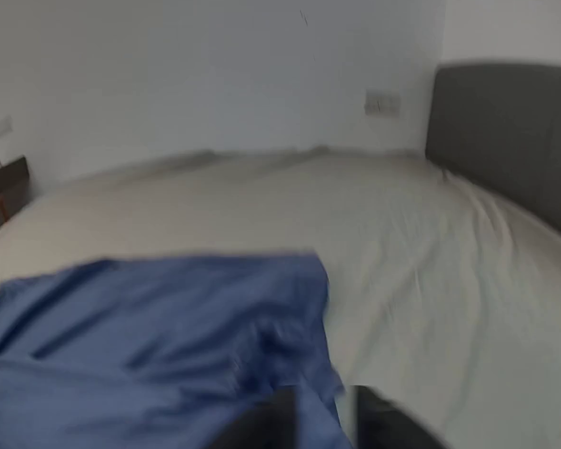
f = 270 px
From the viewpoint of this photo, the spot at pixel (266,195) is 68.3 centimetres away.
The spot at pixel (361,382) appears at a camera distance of 21.5 centimetres.
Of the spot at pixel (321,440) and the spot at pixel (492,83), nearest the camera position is the spot at pixel (321,440).
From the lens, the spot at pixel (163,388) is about 21.6 centimetres away.
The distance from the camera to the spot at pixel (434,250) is 41.8 centimetres.
